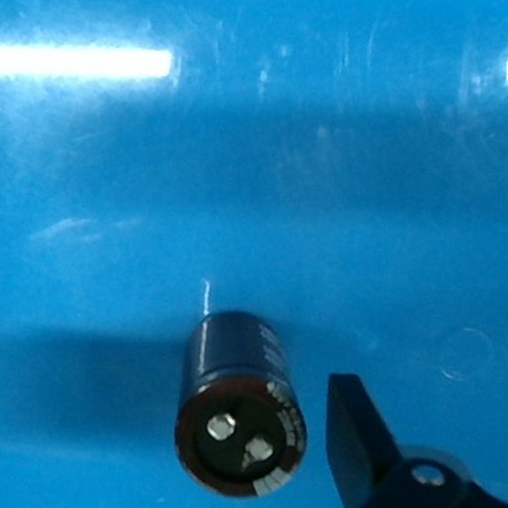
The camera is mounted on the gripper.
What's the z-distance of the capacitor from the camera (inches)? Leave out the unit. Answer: 5
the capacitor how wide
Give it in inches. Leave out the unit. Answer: 1
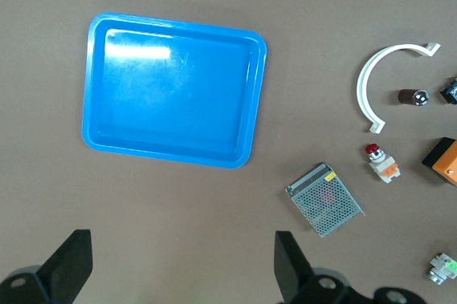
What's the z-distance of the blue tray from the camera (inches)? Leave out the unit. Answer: 24
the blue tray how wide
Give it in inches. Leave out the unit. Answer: 13
